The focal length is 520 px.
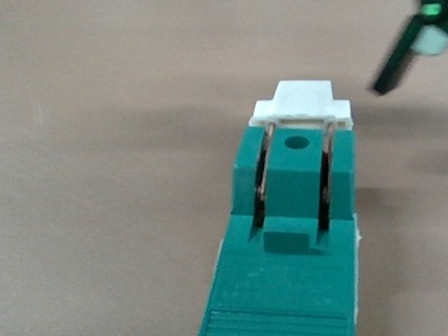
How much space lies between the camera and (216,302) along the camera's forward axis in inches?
5.73

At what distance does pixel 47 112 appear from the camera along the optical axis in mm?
319

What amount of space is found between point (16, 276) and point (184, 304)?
6.8 cm

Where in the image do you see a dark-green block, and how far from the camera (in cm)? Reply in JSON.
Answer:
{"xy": [281, 299], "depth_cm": 14.3}

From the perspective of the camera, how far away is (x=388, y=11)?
0.429 m

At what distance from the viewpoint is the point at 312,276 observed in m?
0.149

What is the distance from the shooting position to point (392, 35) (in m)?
0.385

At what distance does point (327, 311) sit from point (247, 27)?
31.2cm

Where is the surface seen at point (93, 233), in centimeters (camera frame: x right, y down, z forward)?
(-5.3, 2.8, 22.5)

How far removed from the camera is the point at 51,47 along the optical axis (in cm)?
40.3

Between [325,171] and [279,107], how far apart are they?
3.7cm

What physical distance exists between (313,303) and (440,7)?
0.463 ft

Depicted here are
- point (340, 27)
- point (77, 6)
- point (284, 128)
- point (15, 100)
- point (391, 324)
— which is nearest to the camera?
point (391, 324)

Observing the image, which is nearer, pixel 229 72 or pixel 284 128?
pixel 284 128

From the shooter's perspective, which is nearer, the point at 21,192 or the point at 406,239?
the point at 406,239

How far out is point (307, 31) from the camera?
40.2 cm

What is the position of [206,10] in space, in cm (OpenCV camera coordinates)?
(-1.3, -13.1, 45.4)

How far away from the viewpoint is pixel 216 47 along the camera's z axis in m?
0.384
